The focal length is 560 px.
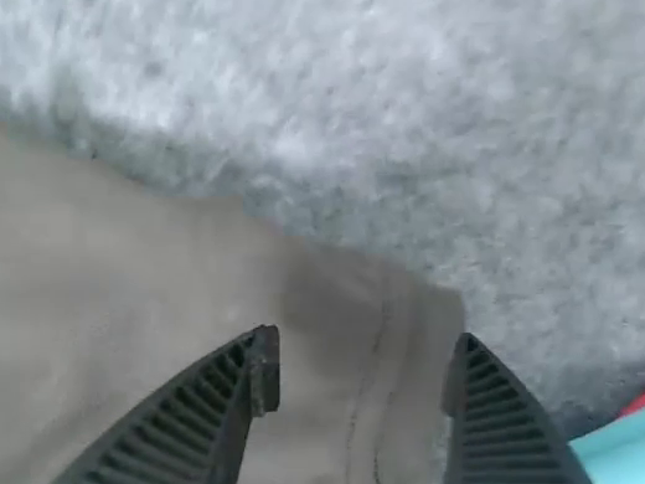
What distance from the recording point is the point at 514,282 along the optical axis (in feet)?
0.54

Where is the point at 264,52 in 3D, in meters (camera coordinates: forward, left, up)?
(0.144, 0.015, 0.048)

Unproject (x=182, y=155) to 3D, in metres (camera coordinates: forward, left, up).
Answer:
(0.148, 0.037, 0.023)

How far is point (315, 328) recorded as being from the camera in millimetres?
162

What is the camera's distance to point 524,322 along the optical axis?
0.17 m

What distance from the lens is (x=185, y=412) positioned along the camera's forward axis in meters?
0.10

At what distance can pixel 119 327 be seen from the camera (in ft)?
0.52

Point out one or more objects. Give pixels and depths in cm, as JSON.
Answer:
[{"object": "olive shirt", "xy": [97, 328], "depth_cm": 15.7}]

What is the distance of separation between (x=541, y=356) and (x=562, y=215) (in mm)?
44

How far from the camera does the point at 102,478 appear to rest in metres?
0.08

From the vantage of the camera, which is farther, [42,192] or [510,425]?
[42,192]

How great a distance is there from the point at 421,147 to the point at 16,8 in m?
0.11

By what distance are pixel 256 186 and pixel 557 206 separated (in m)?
0.09

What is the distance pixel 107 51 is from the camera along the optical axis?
0.460ft

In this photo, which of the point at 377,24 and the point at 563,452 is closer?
the point at 563,452

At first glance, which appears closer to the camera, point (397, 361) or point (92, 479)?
point (92, 479)

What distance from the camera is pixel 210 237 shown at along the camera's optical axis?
15.4 centimetres

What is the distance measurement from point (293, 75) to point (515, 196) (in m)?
0.07
